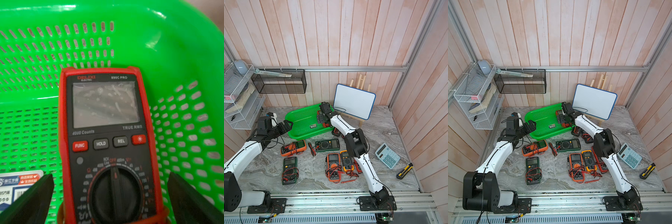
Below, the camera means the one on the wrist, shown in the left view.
**Question:** How much more forward travel do the fingers need to be level with the basket located at 191,39? (in metres)
**Answer:** 0.030

**Question:** How far in front of the tool tip does the red multimeter located at 106,120 sit along the tool axis, ignoring sideways offset? (in metres)
**Answer:** 0.025

**Question:** Which way is the basket located at 191,39 from the gripper, left or right?
**Answer:** right

